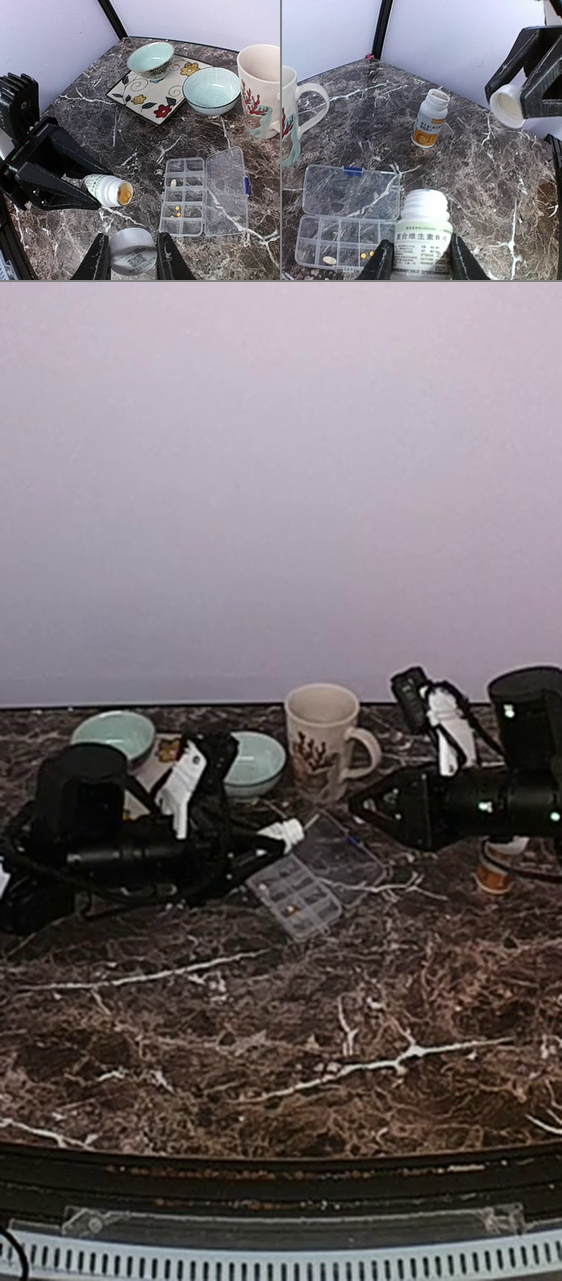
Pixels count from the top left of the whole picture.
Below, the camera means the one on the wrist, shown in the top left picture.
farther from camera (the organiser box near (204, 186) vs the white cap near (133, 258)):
organiser box
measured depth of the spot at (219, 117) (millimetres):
367
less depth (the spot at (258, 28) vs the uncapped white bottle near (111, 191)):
uncapped white bottle near (111, 191)
